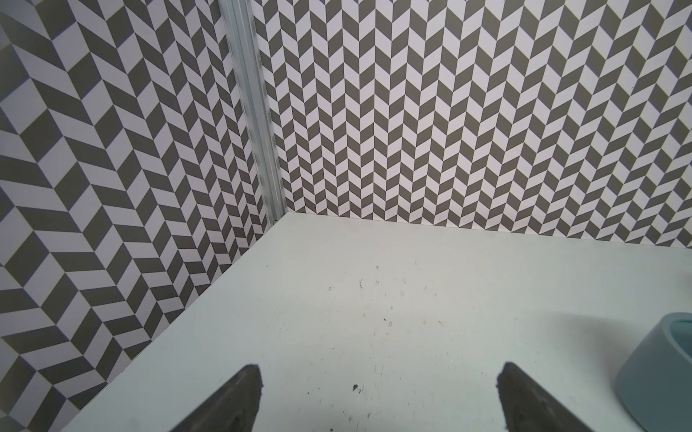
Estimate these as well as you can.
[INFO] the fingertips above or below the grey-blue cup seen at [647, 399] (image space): above
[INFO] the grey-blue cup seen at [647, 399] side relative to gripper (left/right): right
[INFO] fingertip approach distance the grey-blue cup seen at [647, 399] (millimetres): 48
